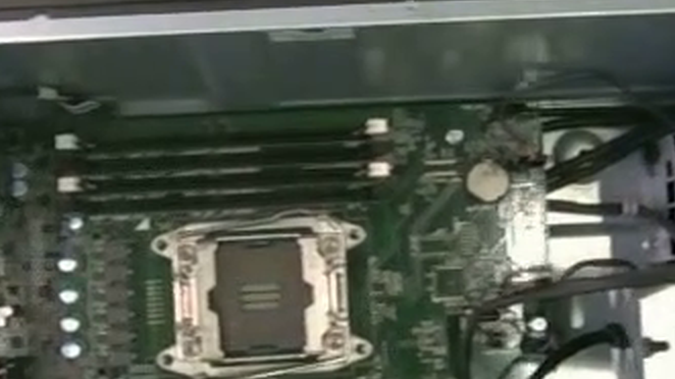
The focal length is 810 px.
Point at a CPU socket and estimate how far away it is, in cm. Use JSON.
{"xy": [260, 290], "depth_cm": 39.1}
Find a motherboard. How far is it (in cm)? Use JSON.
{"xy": [182, 320], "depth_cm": 38.8}
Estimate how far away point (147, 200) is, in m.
0.393
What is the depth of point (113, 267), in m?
0.389
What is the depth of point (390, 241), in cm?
39.5
